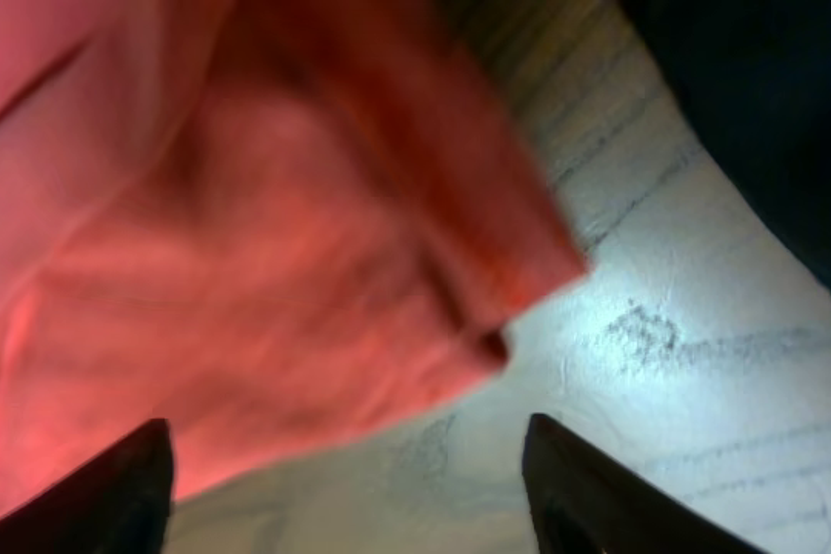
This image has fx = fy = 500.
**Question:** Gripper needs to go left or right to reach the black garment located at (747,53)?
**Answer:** right

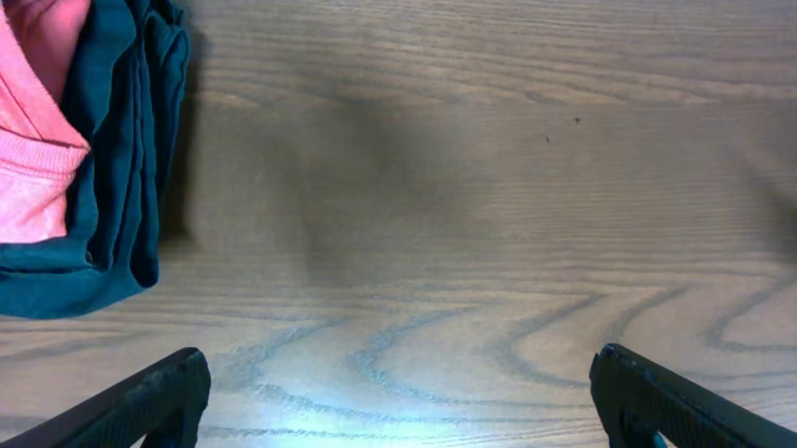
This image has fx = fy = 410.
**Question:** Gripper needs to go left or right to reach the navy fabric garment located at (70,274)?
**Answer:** left

